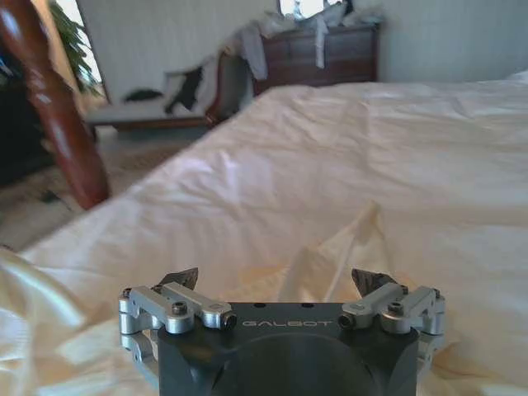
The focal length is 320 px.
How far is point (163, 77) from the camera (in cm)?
386.2
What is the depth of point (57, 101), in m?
0.704
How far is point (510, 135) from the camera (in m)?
0.698
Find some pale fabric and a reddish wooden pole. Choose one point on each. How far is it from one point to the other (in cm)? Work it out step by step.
Pale fabric: at (279, 177), depth ≈ 63.5 cm
Reddish wooden pole: at (22, 33), depth ≈ 64.0 cm
Offset across the image ≈ 58.6 cm
Depth offset = 64.0 - 63.5 = 0.5 cm
Distance = √(offset across the image² + depth offset²) = √(58.6² + 0.5²) = 58.6 cm
